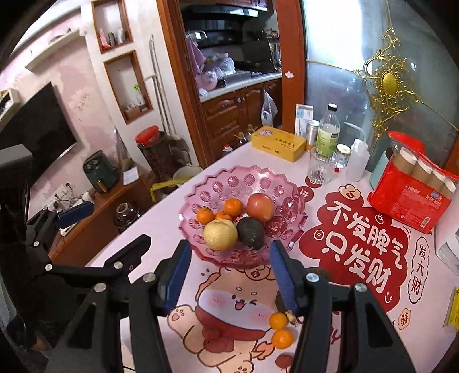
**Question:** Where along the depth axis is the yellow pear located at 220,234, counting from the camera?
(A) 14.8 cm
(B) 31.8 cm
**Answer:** B

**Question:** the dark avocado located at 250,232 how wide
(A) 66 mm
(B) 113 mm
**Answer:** A

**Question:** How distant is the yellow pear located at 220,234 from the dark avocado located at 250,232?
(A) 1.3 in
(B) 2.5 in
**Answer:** B

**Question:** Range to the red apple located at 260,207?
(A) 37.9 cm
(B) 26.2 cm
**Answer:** A

